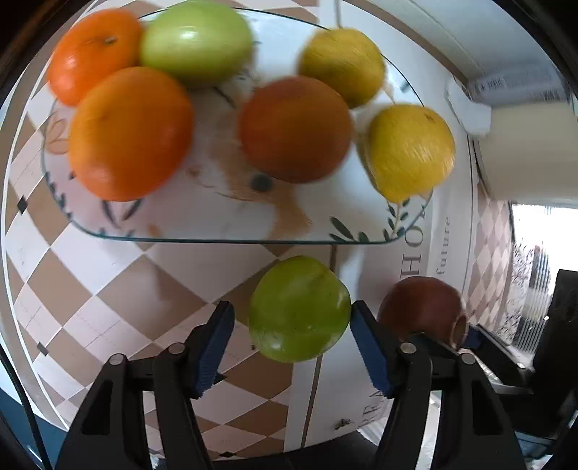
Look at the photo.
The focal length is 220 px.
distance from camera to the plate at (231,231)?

Roughly 0.103 m.

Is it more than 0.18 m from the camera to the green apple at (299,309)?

No.

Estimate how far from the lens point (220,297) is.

Roughly 0.129 m.

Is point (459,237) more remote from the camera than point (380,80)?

Yes.

